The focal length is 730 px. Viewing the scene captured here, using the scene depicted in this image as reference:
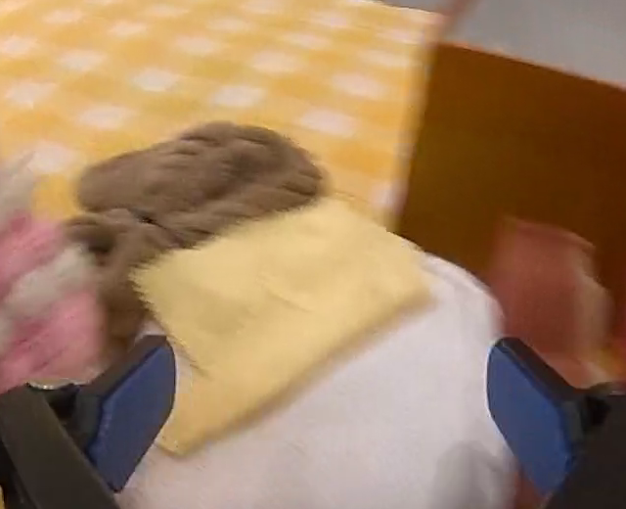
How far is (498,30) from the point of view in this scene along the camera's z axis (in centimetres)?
45.8

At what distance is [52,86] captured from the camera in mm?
463

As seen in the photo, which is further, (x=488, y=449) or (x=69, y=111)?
(x=69, y=111)

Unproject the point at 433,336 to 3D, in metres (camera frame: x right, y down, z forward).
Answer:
(0.037, 0.025, 0.223)

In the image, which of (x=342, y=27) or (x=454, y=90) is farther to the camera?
(x=342, y=27)

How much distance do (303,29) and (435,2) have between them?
1309 millimetres

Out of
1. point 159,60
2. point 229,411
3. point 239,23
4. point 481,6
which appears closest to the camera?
point 229,411

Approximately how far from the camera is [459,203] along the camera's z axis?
308mm

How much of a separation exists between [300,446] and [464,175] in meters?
0.143

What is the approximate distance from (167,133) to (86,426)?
0.337 meters

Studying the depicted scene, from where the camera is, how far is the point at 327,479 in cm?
19.6

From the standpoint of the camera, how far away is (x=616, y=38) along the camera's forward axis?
16.94 inches

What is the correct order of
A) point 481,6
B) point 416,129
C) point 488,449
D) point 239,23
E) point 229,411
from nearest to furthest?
point 488,449 < point 229,411 < point 416,129 < point 481,6 < point 239,23

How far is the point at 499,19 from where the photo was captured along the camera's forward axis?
0.453m

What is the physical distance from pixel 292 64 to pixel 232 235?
258mm

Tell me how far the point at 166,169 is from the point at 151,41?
26.5 centimetres

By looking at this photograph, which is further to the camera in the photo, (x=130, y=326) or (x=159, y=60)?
(x=159, y=60)

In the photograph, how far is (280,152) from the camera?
323 millimetres

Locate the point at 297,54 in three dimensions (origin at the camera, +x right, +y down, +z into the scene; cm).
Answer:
(-1.2, -14.5, 52.0)

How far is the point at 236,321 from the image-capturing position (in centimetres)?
25.6

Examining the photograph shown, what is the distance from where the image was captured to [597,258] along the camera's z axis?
0.296 m

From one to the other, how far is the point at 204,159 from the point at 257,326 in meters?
0.089

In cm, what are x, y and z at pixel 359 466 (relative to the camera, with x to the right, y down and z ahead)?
(1.2, 5.8, 19.4)
